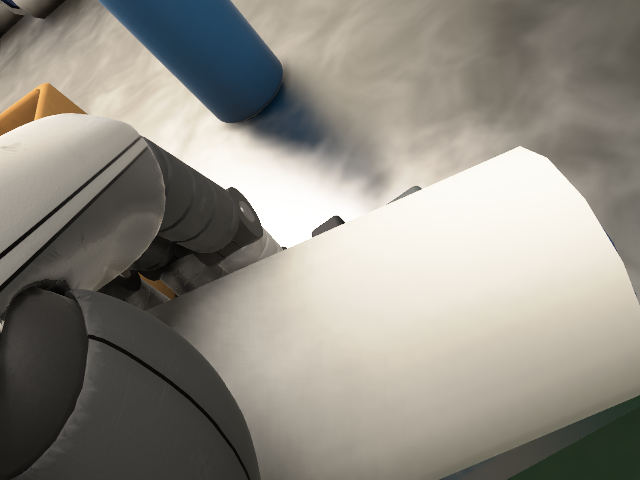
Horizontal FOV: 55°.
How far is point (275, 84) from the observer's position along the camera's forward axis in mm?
457

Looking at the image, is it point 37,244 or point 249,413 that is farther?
point 249,413

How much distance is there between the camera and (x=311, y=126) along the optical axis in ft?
1.388

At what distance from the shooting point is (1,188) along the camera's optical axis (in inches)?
4.20

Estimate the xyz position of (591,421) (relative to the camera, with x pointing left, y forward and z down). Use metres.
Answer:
(-0.117, 0.264, 0.078)

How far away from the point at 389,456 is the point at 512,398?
0.038 meters

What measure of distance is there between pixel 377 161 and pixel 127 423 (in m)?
0.292

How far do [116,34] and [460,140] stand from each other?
487 mm

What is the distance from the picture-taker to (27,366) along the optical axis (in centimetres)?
9.2

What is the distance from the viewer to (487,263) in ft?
0.557

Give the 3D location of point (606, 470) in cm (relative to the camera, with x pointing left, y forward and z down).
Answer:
(-45.8, 98.2, 36.8)

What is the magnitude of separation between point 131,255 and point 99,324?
48 mm

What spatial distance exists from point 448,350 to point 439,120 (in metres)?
0.224

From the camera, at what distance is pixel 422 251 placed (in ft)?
0.579

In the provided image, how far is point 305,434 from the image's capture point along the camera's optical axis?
169mm

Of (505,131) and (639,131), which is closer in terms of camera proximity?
(639,131)

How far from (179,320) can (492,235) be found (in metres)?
0.097

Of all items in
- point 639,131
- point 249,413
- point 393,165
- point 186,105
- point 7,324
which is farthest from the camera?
point 186,105

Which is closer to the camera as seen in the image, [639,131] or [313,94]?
[639,131]

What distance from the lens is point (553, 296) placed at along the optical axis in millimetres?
165

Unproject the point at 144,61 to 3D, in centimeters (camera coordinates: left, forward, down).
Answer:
(17.5, 61.2, -17.8)

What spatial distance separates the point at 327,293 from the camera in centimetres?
17.7

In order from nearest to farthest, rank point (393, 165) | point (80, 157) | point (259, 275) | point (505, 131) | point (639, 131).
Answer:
point (80, 157), point (259, 275), point (639, 131), point (505, 131), point (393, 165)
